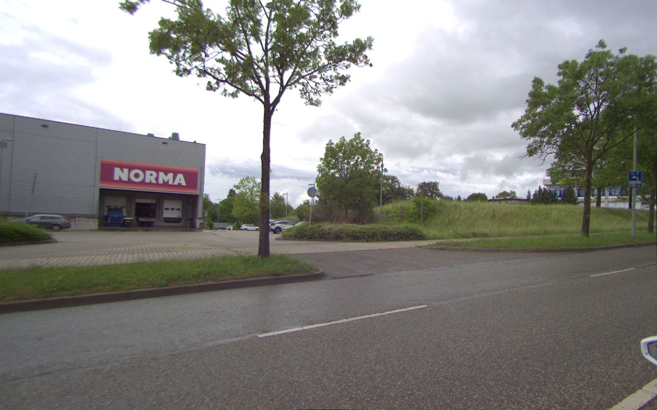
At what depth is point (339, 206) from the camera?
23.4 meters

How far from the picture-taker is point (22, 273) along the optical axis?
6.77 m

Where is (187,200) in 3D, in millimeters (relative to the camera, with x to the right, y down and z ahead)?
(-23422, -1074, 54996)

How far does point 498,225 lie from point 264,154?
18.6 m

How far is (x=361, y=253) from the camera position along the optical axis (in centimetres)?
1150

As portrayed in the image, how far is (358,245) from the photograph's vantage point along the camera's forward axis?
1326cm

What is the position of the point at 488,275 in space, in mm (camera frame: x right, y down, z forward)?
(3916, 1623, 8383)

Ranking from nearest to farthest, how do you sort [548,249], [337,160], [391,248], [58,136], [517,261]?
[517,261], [391,248], [548,249], [337,160], [58,136]

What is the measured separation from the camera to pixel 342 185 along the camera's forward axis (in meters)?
21.8

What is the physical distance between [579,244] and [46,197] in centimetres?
5269

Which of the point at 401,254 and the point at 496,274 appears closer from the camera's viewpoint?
the point at 496,274

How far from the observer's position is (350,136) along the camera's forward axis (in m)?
23.4

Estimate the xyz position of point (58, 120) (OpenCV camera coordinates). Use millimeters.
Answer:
(-33632, -10406, 41625)

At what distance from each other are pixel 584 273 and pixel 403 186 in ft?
194

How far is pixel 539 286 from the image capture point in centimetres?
707

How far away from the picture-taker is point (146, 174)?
1850 inches

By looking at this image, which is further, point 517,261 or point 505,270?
point 517,261

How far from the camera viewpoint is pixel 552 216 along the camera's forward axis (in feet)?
103

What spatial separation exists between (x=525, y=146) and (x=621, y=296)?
17.6 metres

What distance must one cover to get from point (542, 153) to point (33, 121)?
174 ft

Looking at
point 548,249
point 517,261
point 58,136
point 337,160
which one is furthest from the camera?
point 58,136

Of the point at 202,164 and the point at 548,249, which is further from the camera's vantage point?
the point at 202,164

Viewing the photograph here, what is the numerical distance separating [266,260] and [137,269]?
2954 millimetres
